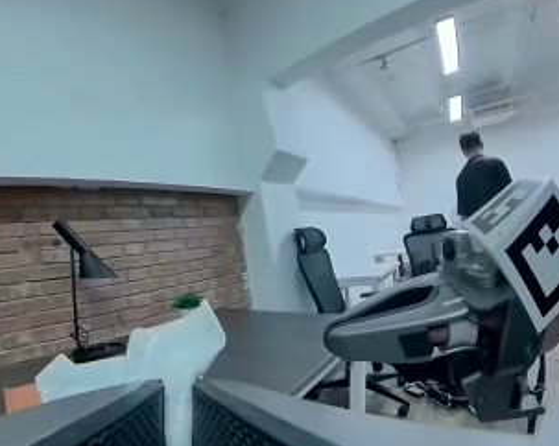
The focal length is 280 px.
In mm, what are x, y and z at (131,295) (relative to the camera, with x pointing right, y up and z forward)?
(-646, -331, 1091)

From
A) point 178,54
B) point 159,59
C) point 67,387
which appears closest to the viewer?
point 67,387

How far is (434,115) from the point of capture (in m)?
5.467

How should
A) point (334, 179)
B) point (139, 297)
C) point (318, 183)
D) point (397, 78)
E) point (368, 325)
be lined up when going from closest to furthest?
point (368, 325) → point (139, 297) → point (318, 183) → point (334, 179) → point (397, 78)

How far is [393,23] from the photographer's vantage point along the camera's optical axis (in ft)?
4.876

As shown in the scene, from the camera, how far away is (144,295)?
114.6cm

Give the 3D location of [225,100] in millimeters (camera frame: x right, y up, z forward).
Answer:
(-319, 819, 1759)

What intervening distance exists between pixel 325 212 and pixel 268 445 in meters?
3.066

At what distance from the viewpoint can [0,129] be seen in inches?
24.59

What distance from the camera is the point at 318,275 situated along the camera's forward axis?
5.919 feet

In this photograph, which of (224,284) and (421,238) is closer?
(224,284)

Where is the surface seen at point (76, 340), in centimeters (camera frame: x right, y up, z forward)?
(-67.4, -41.2, 72.9)

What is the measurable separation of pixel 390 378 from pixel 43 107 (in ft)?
8.397

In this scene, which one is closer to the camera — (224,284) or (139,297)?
(139,297)

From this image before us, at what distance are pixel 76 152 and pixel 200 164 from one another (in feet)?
2.181

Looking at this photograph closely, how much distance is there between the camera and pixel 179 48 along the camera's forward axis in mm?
1500

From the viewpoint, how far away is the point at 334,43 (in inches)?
63.50

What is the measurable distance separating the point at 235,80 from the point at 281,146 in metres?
0.619

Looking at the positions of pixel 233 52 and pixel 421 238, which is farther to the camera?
pixel 421 238

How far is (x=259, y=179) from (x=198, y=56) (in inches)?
35.77

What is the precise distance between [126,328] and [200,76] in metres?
1.530

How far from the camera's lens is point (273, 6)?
70.20 inches

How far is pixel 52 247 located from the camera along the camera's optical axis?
828 millimetres
